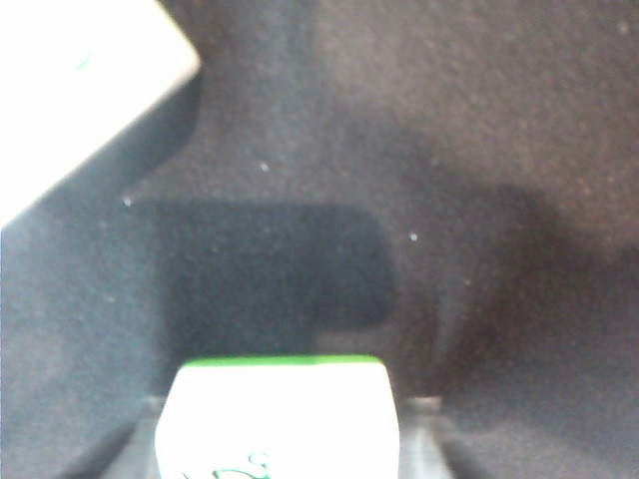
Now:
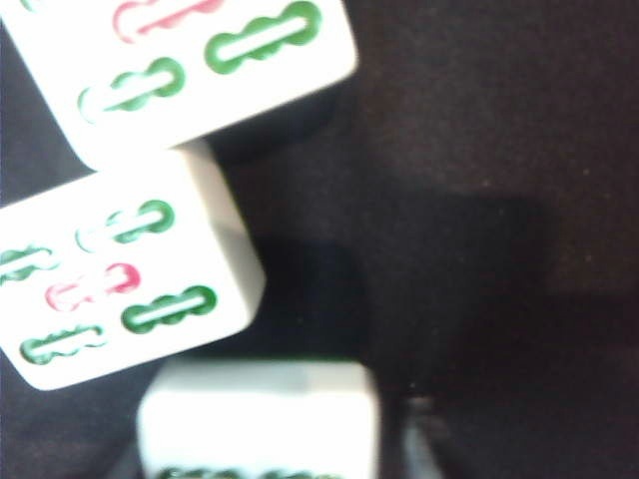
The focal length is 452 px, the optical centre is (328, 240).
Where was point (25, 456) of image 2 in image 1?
out of view
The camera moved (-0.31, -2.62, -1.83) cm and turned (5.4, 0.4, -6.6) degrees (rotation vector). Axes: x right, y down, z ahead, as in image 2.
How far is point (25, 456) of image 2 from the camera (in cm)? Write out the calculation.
In image 1: out of view, so can't triangulate
Depth by eye ~ 12.0 cm
